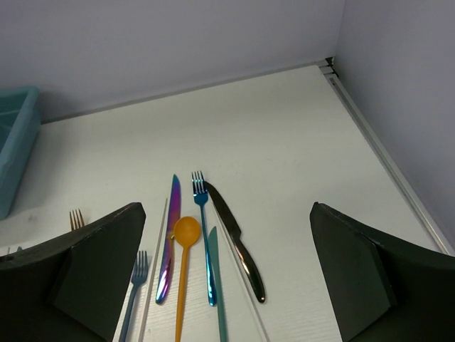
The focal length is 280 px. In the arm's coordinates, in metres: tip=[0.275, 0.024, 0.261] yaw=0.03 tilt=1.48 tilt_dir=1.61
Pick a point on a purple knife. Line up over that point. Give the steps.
Purple knife: pixel (169, 242)
Going straight down, the gripper lands at: (252, 305)
Error right in the image ~ -0.121 m
Error up in the image ~ 0.092 m
Image right, in the arm's axes = (cos(yaw), sin(yaw)) = (cos(0.03), sin(0.03)) = (1.000, 0.030)
Image up, in the arm's axes = (-sin(yaw), cos(yaw)) = (-0.030, 1.000)
Move = error right * image right + error up * image up = -0.121 * (1.000, 0.030) + 0.092 * (-0.030, 1.000) = (-0.124, 0.088) m
Goal = tip + move = (0.275, 0.024) + (-0.124, 0.088) = (0.151, 0.112) m
Length of the move = sqrt((-0.124)**2 + 0.088**2) = 0.152 m
Already lined up (within 0.02 m)? 0.152 >= 0.02, so no
